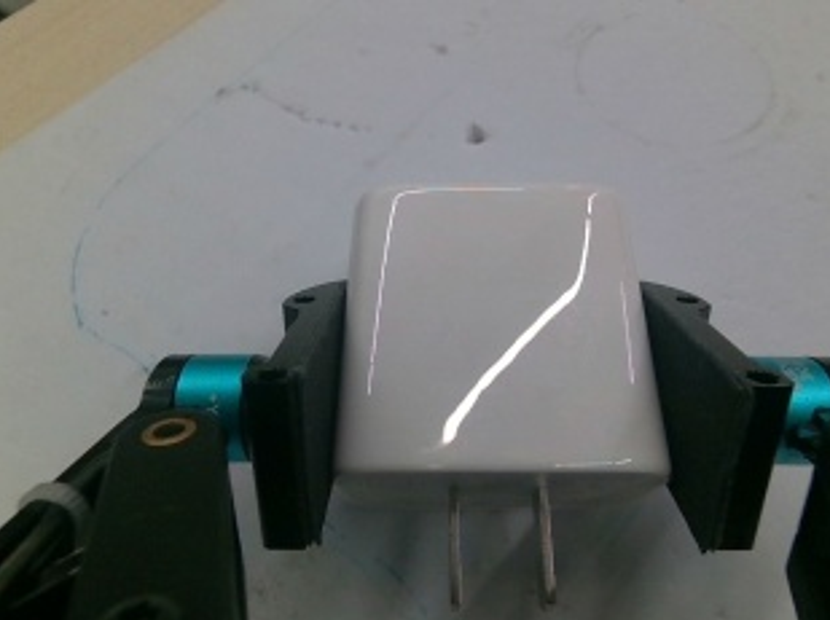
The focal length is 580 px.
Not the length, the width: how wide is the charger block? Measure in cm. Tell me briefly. Roughly 4.5 centimetres.
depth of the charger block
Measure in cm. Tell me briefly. Estimated at 8.2 centimetres.
